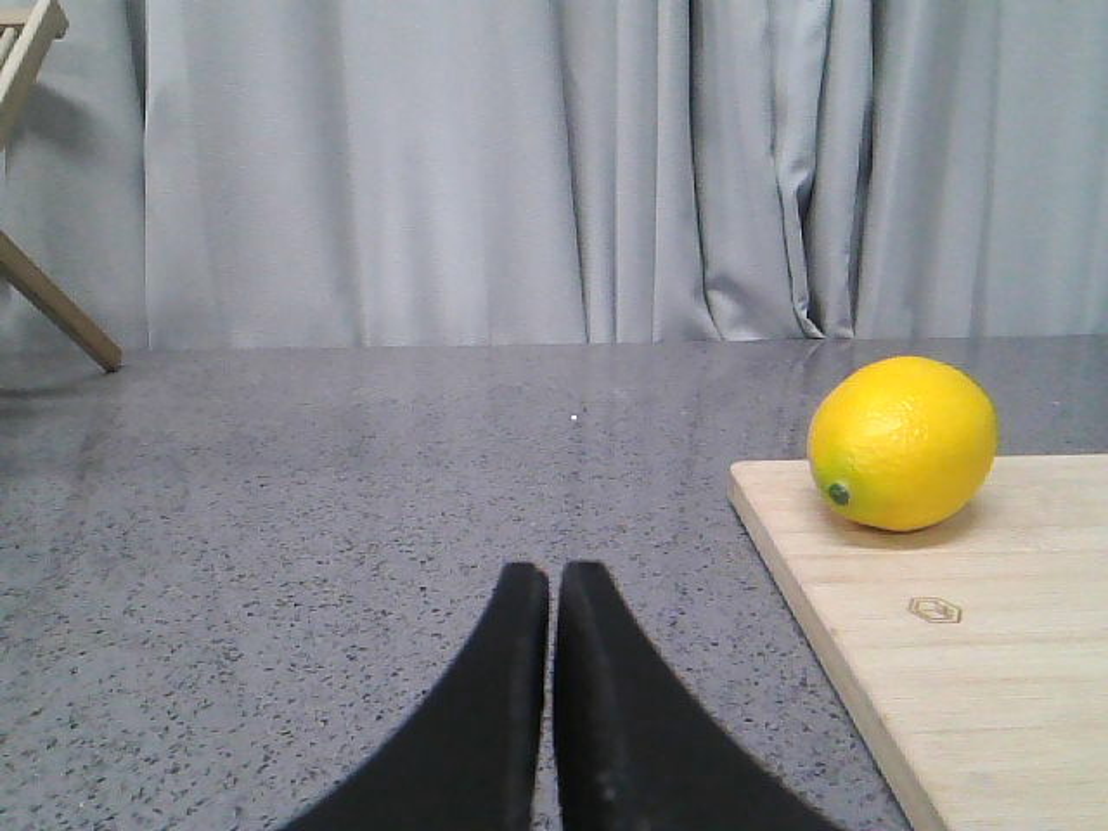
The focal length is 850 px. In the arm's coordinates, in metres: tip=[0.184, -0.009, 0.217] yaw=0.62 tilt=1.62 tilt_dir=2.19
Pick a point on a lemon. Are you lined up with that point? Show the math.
Lemon: at (901, 442)
Going straight down, the gripper lands: below the image
Gap right in the image ≈ 0.133 m
Gap up in the image ≈ 0.200 m
Image right, in the arm's axes = (cos(yaw), sin(yaw)) = (cos(0.62), sin(0.62)) = (0.814, 0.581)
Image up, in the arm's axes = (-sin(yaw), cos(yaw)) = (-0.581, 0.814)
Move = gap right × image right + gap up × image up = 0.133 × (0.814, 0.581) + 0.200 × (-0.581, 0.814) = (-0.008, 0.240) m
Target = tip + move = (0.184, -0.009) + (-0.008, 0.240) = (0.176, 0.231) m
Distance to move = √((-0.008)² + 0.240²) = 0.240 m
Lined up (within 0.02 m)? 0.240 ≥ 0.02, so no
